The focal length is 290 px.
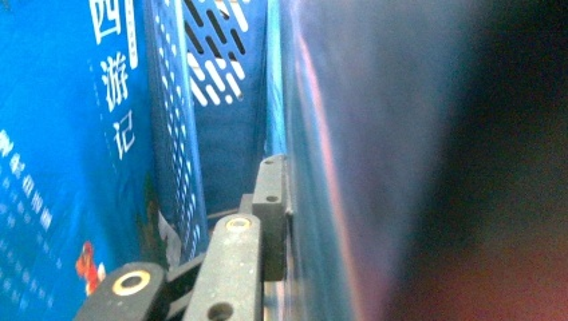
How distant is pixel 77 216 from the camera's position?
0.10 meters

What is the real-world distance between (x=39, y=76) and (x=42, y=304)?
65mm

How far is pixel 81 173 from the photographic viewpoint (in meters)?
0.11

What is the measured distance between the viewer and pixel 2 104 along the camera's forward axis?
0.07m

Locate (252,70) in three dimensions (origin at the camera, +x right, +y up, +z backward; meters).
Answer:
(-0.026, 0.074, -0.237)

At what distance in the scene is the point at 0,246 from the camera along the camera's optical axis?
6.4 centimetres

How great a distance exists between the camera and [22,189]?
0.244 ft

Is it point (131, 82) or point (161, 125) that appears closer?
point (131, 82)

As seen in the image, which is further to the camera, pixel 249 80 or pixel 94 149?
pixel 249 80

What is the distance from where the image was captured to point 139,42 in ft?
0.56

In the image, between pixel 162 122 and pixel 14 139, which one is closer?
pixel 14 139

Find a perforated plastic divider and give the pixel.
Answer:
(169, 153)

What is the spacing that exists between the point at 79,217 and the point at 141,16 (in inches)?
4.78

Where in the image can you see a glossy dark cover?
(348,166)

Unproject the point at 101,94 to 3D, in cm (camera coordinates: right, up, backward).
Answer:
(-8.4, 3.1, -13.3)

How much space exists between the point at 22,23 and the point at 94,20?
1.80 inches

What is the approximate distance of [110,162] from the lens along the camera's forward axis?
14.7 cm

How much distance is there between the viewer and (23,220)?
7.3cm

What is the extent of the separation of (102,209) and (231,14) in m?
0.15
